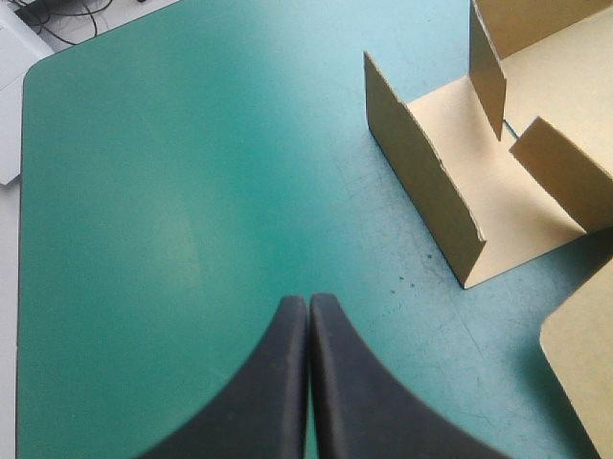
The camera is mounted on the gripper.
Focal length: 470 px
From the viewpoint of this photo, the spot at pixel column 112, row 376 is 42.9 cm away.
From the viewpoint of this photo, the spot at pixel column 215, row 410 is 7.0 cm away.
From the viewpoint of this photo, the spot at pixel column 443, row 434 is 6.2 cm away.
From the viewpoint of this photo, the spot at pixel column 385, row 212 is 42.4 cm away.
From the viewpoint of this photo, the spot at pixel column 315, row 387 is 9.7 cm away.
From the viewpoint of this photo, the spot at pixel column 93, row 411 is 42.1 cm away.
